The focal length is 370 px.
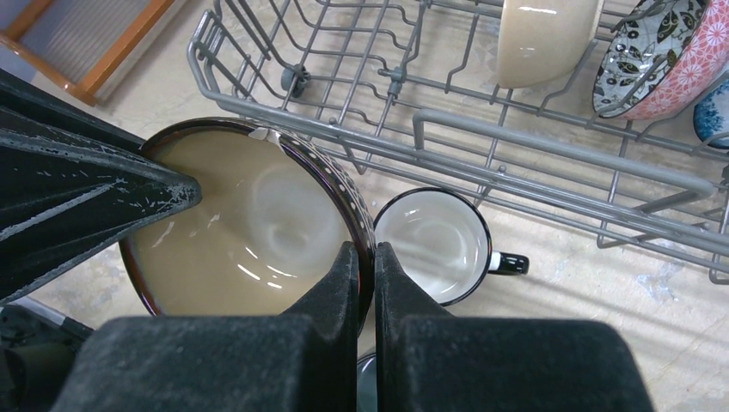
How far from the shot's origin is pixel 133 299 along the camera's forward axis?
15.87 inches

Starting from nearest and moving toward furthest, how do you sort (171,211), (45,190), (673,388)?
1. (45,190)
2. (171,211)
3. (673,388)

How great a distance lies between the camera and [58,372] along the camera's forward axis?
0.35 m

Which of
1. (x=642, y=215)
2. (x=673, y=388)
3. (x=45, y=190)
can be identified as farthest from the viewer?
(x=673, y=388)

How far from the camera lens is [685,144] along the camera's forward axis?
0.34 meters

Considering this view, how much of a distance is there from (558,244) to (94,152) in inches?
14.15

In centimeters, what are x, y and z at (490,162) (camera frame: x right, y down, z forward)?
(11.7, -4.9, 36.8)

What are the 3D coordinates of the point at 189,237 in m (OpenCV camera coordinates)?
(-0.086, 0.012, 0.176)

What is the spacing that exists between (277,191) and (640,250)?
343 mm

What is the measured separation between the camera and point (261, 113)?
0.818 feet

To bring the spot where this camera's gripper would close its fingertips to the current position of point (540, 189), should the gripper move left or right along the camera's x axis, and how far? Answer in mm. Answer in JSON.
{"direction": "right", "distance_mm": 97}

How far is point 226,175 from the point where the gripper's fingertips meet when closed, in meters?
0.07

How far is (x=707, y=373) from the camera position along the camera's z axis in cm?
31.7

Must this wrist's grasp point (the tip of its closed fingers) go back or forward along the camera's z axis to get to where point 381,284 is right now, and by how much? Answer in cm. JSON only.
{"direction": "back", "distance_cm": 5.0}

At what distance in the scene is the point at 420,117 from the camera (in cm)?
18.0

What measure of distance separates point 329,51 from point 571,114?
26.4cm

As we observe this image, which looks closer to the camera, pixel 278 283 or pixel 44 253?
pixel 44 253

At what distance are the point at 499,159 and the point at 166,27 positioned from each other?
437mm

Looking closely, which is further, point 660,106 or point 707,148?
point 707,148

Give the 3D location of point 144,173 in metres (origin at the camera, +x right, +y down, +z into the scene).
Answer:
(-0.088, -0.015, 0.143)

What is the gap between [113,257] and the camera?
0.42 m

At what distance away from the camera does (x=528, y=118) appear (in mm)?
375

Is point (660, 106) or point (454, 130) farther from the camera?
point (454, 130)

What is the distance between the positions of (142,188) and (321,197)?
0.234ft

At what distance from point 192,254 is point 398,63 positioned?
0.32 m

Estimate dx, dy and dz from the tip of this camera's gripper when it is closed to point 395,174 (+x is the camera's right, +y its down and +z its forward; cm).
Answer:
(2.6, -5.4, 23.9)

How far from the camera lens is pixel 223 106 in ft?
0.85
